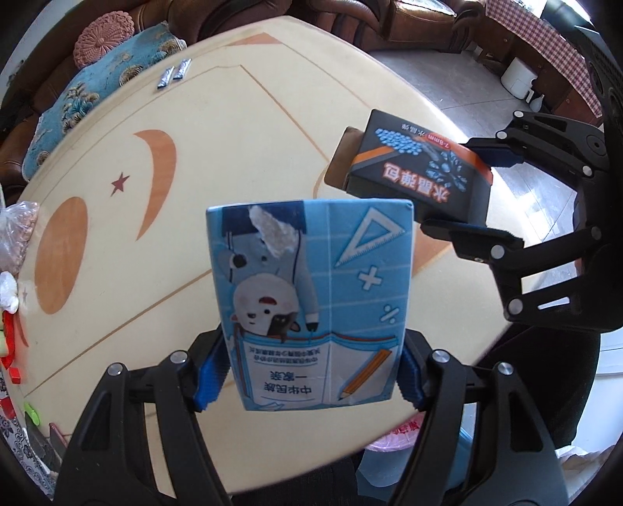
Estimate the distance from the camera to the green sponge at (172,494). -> I don't see any green sponge in this image.
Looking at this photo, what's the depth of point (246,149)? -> 24.9 cm
